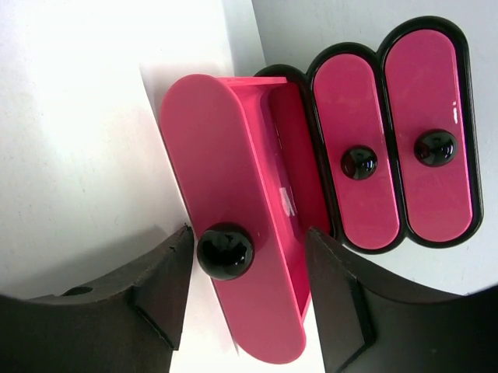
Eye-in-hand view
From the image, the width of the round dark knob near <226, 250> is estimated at 2.9 cm.
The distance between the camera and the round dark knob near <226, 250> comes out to 14.9 cm.
